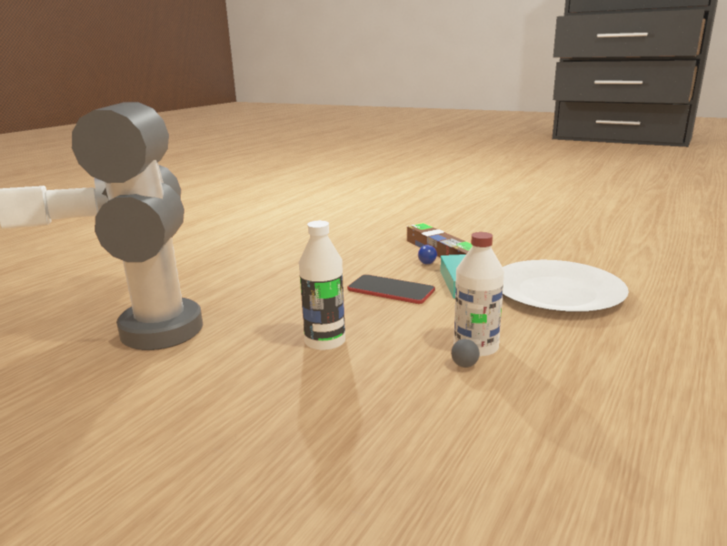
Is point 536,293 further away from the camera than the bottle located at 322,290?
yes
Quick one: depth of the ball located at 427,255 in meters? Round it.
1.14 meters
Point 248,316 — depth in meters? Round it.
0.96 meters
